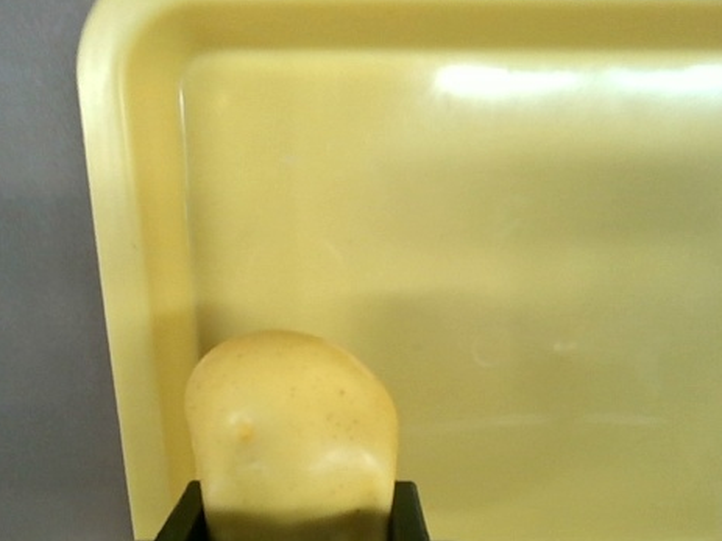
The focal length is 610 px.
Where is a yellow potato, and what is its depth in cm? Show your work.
Position in the image: (292, 421)
Edge pixels: (206, 513), (392, 490)
Span in the image = sqrt((392 - 206)**2 + (513 - 490)**2) = 187 px
Actual span ~ 4.2 cm
Depth = focal length * actual span / span in the image = 610 * 4.2 / 187 = 13.7 cm
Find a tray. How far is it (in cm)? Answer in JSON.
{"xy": [530, 176], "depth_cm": 22.2}
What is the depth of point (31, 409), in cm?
23.2
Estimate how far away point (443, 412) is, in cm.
24.4
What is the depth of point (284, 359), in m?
0.14
